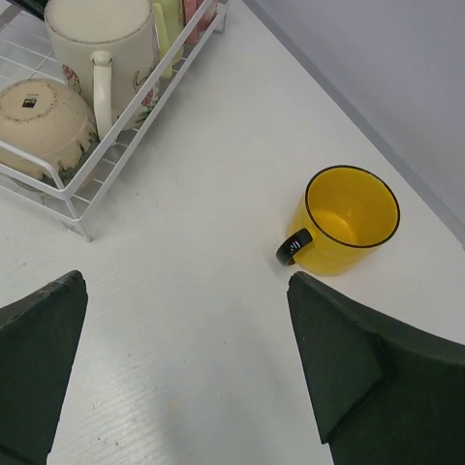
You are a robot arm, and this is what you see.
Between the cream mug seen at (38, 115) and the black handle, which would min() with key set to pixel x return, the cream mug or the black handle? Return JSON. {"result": "the cream mug"}
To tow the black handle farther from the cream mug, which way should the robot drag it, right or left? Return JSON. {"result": "right"}
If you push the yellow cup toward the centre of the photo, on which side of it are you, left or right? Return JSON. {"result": "right"}
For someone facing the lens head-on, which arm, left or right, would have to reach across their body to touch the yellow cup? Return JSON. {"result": "right"}
